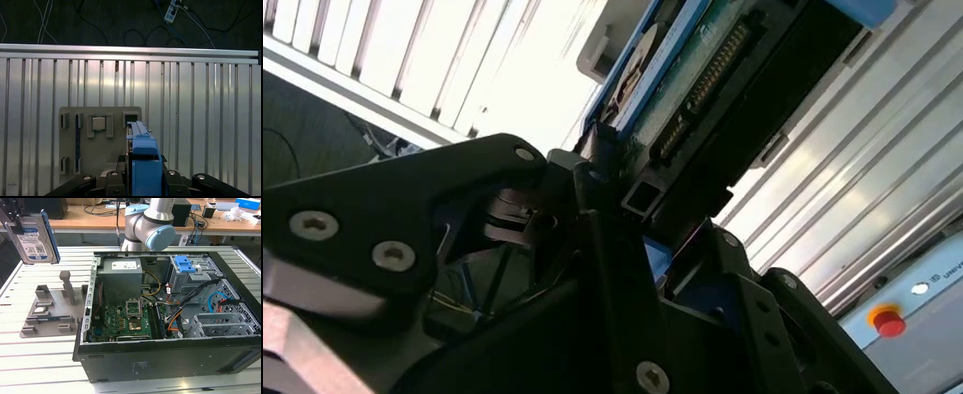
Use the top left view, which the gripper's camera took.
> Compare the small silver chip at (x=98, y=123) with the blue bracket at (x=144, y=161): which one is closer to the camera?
blue bracket
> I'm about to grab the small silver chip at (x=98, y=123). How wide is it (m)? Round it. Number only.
0.03
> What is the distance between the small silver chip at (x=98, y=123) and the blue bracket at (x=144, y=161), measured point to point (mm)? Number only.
301
